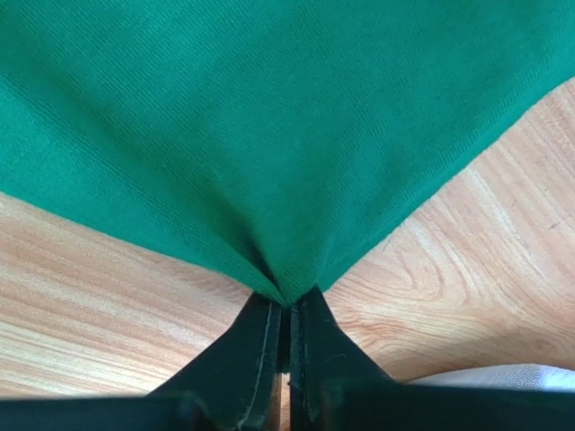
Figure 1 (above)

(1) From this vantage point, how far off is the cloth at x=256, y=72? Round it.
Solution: 5 inches or so.
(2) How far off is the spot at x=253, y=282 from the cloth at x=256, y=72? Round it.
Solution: roughly 2 inches
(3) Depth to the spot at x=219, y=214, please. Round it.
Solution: 5 inches from the camera.
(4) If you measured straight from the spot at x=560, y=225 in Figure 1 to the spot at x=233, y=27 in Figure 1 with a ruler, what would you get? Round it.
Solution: My estimate is 4 inches.
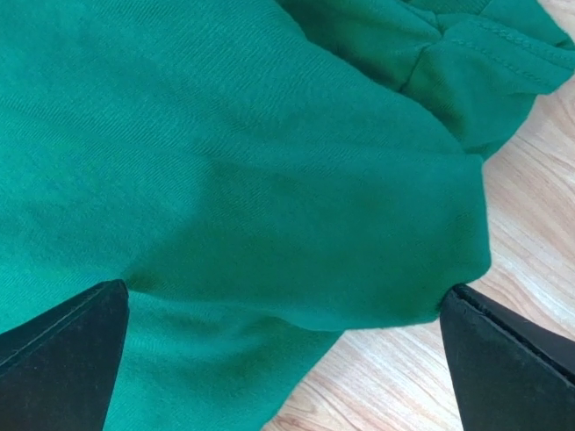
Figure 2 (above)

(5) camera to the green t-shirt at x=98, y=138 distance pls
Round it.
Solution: 6 inches or so.
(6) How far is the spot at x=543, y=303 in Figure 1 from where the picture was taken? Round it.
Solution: It's about 7 inches away.
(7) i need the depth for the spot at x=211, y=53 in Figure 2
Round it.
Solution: It's 6 inches away.
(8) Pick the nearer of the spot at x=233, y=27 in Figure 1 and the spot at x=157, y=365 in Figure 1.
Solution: The nearer one is the spot at x=233, y=27 in Figure 1.
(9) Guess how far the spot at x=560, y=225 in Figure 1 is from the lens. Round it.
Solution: Looks like 6 inches.
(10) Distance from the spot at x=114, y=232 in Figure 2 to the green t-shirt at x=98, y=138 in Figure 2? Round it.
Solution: They're about 1 inch apart.
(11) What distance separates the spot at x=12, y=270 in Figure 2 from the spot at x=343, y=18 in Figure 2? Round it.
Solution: It's about 5 inches.
